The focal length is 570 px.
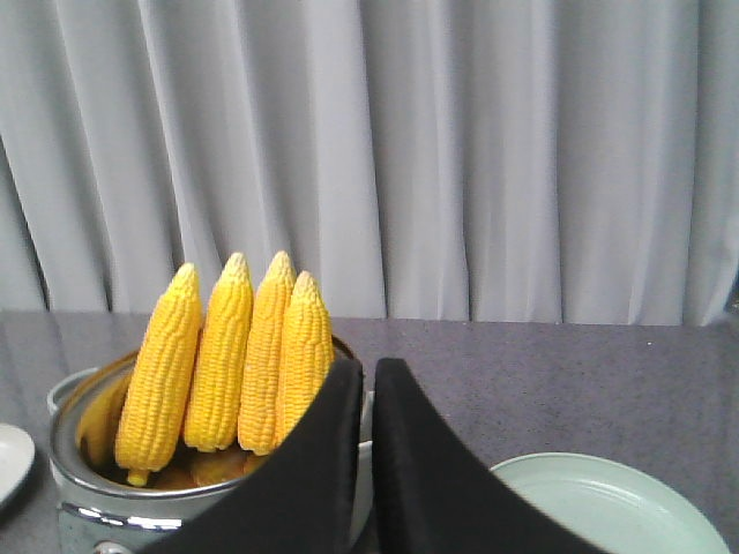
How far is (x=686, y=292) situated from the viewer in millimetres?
768

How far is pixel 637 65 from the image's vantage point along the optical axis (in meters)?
0.682

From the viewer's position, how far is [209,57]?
79.9cm

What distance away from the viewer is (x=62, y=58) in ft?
2.785

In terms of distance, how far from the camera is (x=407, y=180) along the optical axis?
80.1 centimetres

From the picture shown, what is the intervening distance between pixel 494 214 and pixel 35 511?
2.047 feet

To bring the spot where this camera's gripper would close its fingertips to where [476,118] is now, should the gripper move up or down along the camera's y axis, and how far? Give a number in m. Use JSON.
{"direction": "up", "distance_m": 0.214}

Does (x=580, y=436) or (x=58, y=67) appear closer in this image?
(x=580, y=436)

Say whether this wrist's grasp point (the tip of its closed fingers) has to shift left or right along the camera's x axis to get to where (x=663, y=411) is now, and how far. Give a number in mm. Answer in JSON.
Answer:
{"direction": "right", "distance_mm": 312}

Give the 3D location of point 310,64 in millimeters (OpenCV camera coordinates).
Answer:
(-77, -262, 766)

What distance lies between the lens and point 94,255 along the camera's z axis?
0.948m

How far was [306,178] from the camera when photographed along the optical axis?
0.827 meters

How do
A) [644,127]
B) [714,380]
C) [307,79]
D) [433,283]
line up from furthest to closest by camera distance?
[433,283]
[307,79]
[644,127]
[714,380]

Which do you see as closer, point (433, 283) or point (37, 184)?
point (433, 283)

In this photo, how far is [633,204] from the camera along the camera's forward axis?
747 millimetres

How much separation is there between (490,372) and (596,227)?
0.821 feet

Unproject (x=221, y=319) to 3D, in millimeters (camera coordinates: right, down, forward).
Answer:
(-132, 54, 513)

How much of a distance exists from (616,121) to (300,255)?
18.46 inches

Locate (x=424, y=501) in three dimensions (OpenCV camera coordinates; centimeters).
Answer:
(0.7, 2.9, 6.8)

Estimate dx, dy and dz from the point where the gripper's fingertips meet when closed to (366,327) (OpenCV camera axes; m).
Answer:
(-0.002, 0.071, 0.723)

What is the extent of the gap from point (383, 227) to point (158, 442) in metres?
0.448

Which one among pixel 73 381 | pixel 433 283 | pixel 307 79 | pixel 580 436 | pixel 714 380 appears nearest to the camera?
pixel 73 381

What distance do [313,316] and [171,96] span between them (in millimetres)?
478

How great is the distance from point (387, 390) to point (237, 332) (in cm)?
43.3

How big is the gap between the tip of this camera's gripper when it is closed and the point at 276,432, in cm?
38.2

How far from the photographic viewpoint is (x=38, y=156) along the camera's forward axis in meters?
0.888

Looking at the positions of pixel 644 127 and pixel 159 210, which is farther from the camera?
pixel 159 210
